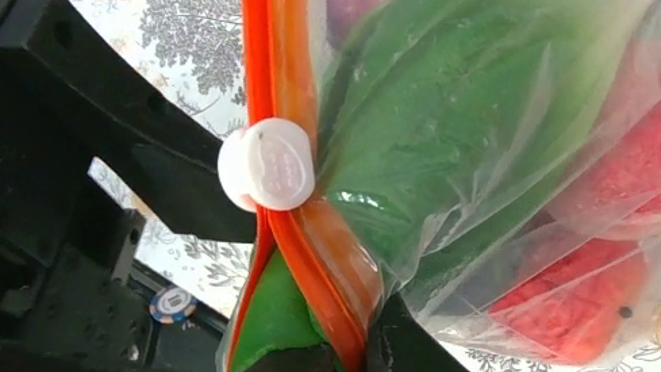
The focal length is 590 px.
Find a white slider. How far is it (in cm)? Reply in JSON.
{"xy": [264, 154], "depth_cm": 9.9}
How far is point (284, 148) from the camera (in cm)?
10.1
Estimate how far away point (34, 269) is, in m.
0.163
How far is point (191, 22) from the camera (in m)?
0.460
